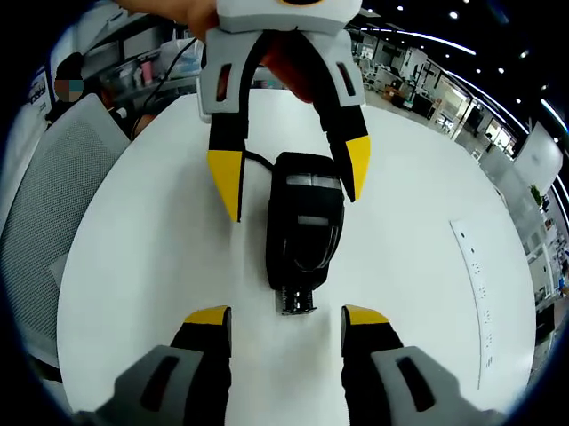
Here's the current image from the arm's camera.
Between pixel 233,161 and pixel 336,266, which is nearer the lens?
Pixel 233,161
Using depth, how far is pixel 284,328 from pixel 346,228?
11.7 cm
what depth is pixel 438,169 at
31.9 cm
